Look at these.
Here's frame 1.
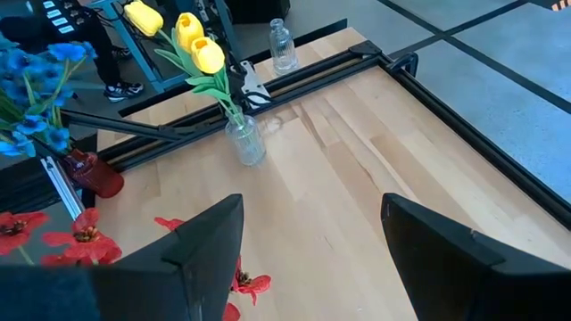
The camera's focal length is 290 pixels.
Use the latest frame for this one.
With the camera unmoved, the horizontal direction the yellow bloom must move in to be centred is right.
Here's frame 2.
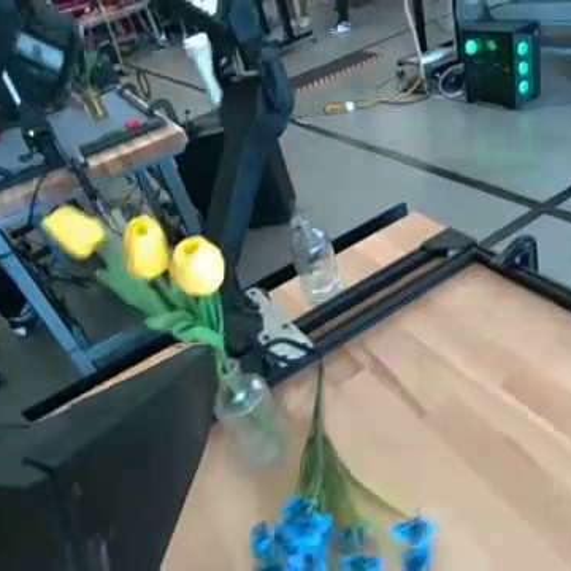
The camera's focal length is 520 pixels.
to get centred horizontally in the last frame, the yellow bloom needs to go right.
